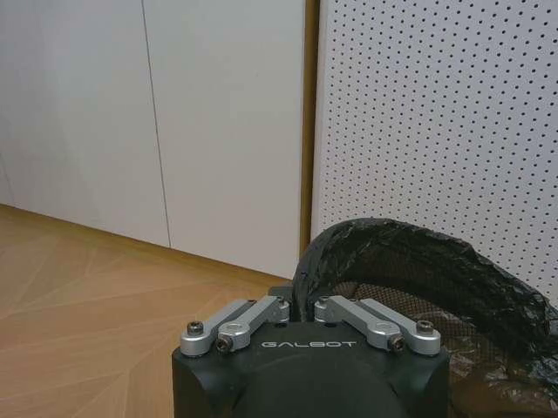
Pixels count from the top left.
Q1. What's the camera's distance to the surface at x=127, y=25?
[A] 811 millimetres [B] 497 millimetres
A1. A

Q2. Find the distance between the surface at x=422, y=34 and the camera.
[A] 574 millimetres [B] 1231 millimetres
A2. A

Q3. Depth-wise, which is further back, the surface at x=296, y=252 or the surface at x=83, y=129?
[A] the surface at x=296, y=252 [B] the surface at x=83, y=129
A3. B

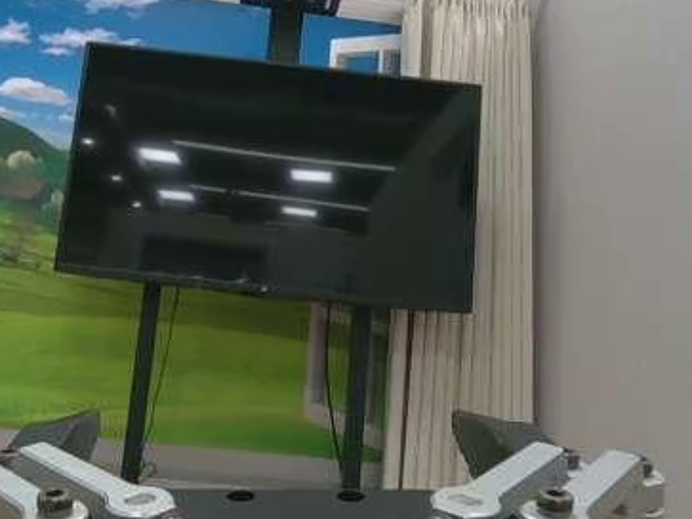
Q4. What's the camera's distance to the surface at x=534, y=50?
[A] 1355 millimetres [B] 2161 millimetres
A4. B

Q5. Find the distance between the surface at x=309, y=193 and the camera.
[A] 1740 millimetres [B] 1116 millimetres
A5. A

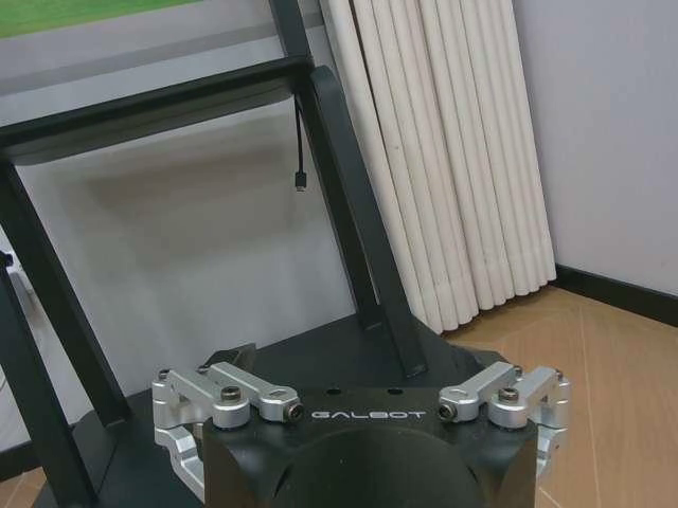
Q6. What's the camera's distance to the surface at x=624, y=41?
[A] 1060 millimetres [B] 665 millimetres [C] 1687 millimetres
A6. B

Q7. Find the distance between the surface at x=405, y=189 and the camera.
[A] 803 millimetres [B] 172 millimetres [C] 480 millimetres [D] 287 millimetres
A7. A

